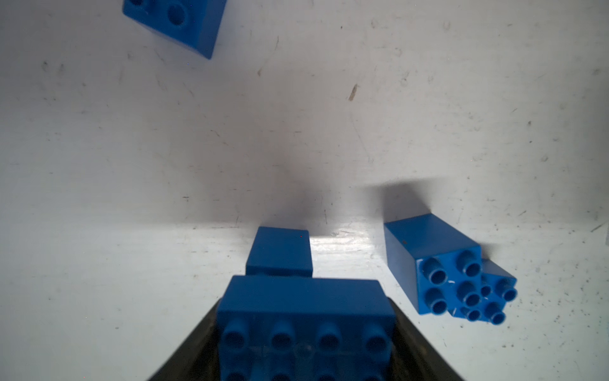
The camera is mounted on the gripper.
Prompt: Which one is deeper in the image, the spot at pixel [247, 149] or the spot at pixel [201, 338]?
Options: the spot at pixel [201, 338] | the spot at pixel [247, 149]
Response: the spot at pixel [247, 149]

Prompt: Range to the blue cube at [280, 251]?
Options: 5.2 centimetres | 7.5 centimetres | 10.9 centimetres
Response: 10.9 centimetres

Prompt: Need to know if the spot at pixel [346, 303] is further from the camera than the spot at pixel [234, 104].
Options: Yes | No
Response: No

Prompt: Tell me how far into the scene the spot at pixel [67, 231] sits, measured from the camera.
Options: 4.7 centimetres | 2.8 centimetres | 7.7 centimetres | 12.8 centimetres
Response: 12.8 centimetres

Prompt: Tell me which of the spot at pixel [158, 24] and the spot at pixel [399, 261] sits nearer to the lens.
Options: the spot at pixel [158, 24] | the spot at pixel [399, 261]
Response: the spot at pixel [158, 24]

